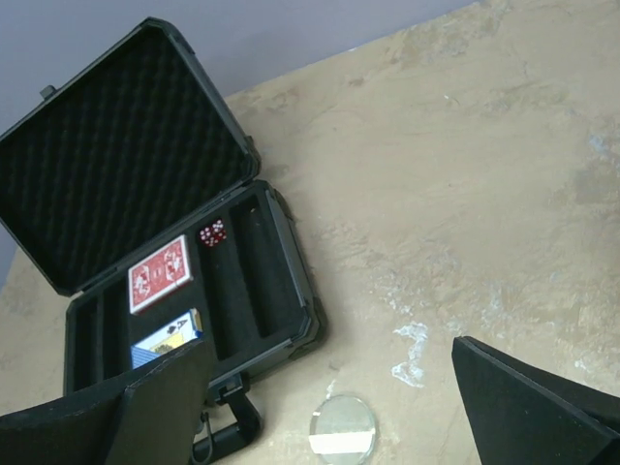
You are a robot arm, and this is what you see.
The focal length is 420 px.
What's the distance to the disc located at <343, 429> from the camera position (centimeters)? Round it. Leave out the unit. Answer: 39
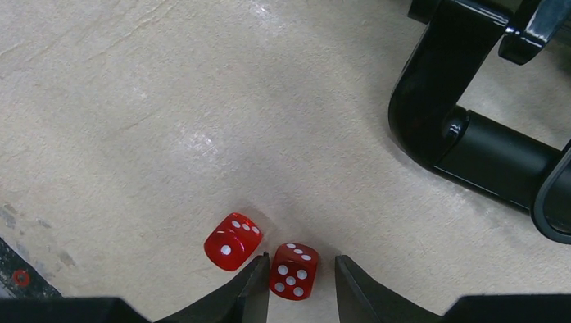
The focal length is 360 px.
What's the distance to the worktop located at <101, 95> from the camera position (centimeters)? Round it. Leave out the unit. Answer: 16
